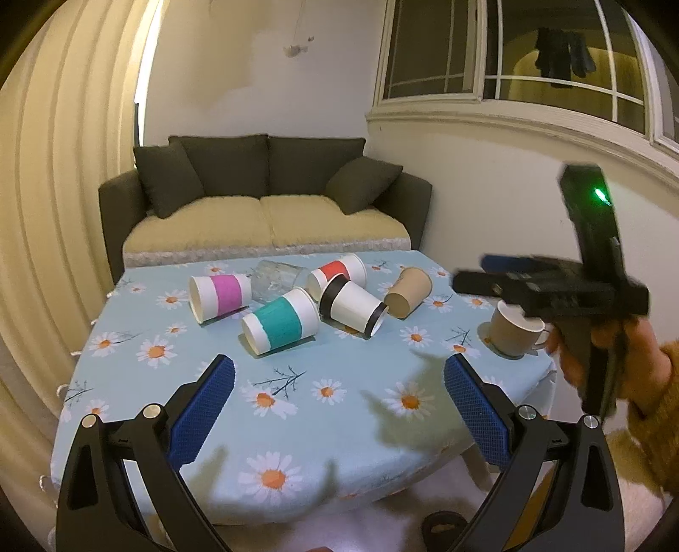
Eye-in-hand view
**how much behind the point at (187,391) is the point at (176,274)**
Looks like 391 millimetres.

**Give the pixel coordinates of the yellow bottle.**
I can't spot any yellow bottle.

